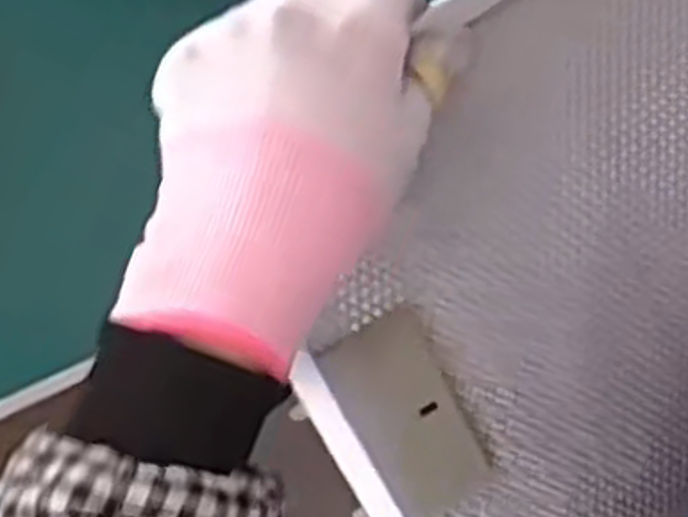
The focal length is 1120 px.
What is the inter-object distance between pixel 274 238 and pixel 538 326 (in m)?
0.150

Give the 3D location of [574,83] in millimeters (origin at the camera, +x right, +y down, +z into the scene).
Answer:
(92, -70, 444)

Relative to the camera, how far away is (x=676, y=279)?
473mm

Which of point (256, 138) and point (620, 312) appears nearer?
point (256, 138)

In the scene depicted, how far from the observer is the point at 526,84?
0.437m

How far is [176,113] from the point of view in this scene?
37.2 cm

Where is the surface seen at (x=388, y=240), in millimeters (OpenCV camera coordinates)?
(17, -7, 427)

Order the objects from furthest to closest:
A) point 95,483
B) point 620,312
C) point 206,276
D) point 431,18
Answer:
point 620,312
point 431,18
point 206,276
point 95,483

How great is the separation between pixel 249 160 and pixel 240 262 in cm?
3.2

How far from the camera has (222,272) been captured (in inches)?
13.50

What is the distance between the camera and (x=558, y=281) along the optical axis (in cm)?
45.6

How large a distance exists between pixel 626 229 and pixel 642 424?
8.6 cm

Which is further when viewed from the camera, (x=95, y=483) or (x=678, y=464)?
(x=678, y=464)

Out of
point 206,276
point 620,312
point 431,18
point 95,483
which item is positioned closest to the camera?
point 95,483

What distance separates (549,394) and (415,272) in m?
0.082

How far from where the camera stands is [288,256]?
0.348 metres

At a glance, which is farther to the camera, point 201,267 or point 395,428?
point 395,428

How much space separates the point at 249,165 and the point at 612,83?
0.174 metres

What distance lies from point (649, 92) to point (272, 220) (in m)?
0.189

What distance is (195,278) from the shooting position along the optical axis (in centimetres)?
34.1

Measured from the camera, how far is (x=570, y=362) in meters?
0.462

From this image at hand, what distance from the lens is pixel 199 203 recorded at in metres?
0.350

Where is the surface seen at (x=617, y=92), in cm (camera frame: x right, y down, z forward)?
(11.1, -6.8, 44.9)
